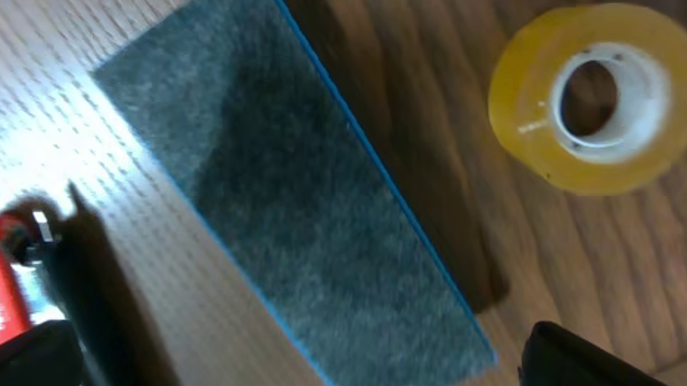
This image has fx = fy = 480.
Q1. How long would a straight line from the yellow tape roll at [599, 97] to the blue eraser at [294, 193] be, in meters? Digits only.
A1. 0.104

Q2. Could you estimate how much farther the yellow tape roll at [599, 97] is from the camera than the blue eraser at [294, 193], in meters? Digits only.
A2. 0.027

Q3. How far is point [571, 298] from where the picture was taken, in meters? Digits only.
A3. 0.188

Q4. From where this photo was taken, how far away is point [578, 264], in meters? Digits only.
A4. 0.183

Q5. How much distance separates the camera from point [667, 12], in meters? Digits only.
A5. 0.155

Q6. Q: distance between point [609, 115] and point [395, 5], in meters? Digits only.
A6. 0.079

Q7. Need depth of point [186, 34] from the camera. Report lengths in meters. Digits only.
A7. 0.116

